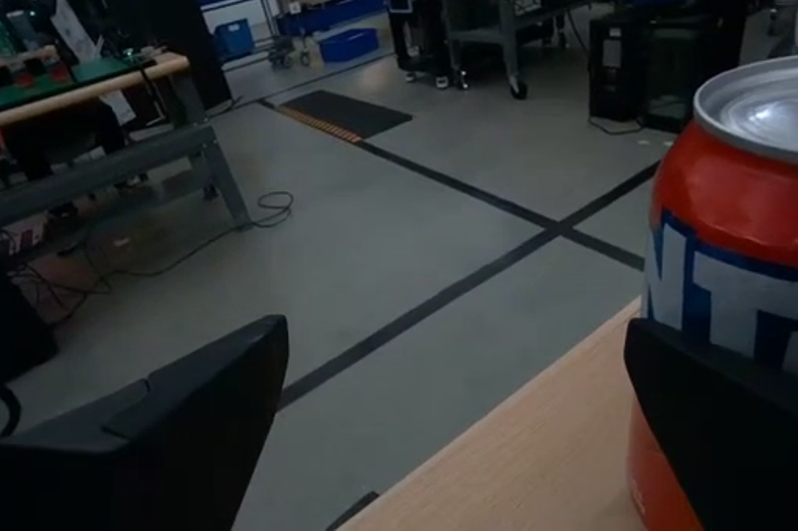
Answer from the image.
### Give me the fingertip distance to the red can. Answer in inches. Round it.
Distance is 2 inches.

